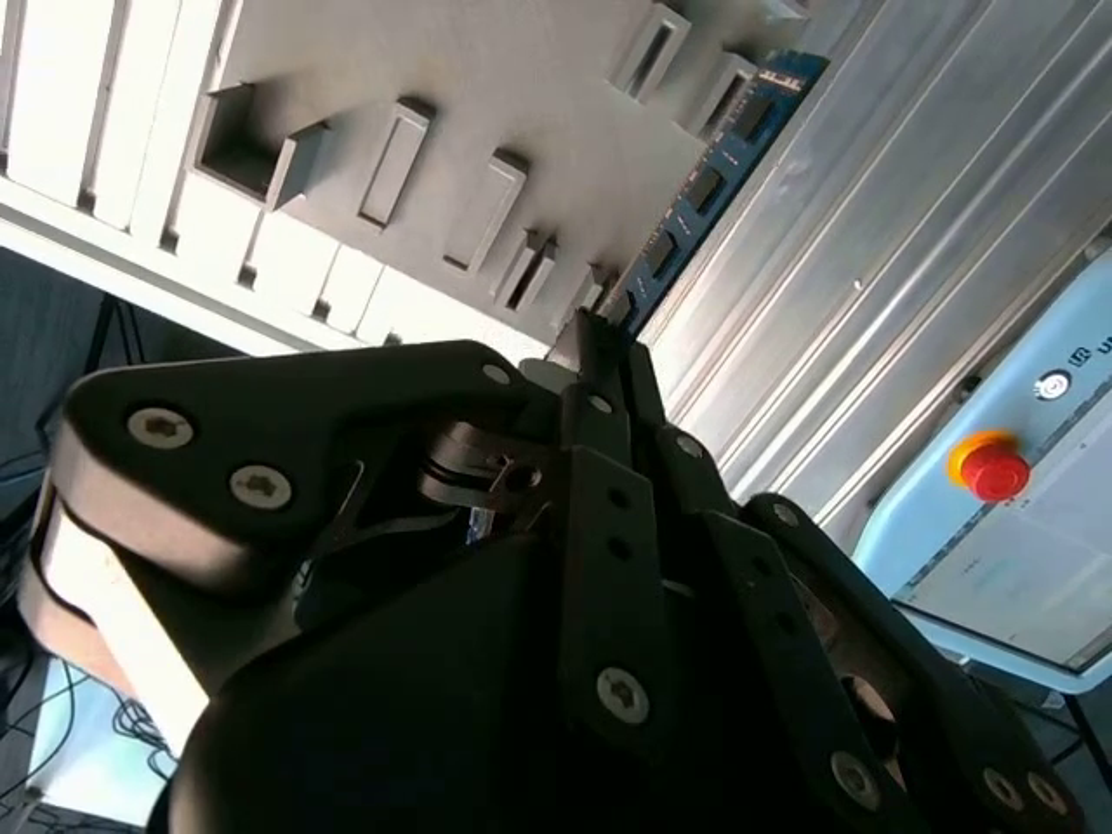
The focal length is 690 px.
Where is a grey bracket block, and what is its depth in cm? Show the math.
Position in the image: (647, 59)
Edges: (632, 41), (669, 63)
Apparent size = sqrt((669 - 632)**2 + (63 - 41)**2) = 43 px
Physical size ~ 1.7 cm
Distance = focal length * physical size / apparent size = 690 * 1.7 / 43 = 27.3 cm
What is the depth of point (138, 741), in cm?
166.6
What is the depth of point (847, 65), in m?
0.295
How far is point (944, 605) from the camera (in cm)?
41.5
